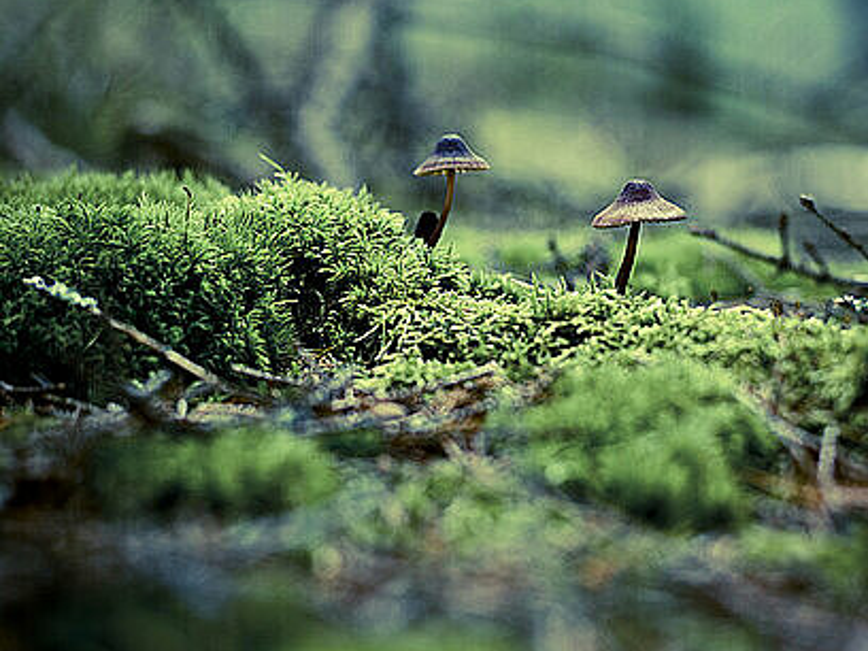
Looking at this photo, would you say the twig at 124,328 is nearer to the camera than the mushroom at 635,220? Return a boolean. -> True
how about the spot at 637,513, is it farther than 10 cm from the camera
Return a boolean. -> True
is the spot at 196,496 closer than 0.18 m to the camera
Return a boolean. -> False
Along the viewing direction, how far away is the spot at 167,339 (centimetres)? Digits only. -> 37
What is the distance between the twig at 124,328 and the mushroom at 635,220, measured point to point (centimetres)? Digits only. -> 19
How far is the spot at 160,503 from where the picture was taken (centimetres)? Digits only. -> 28
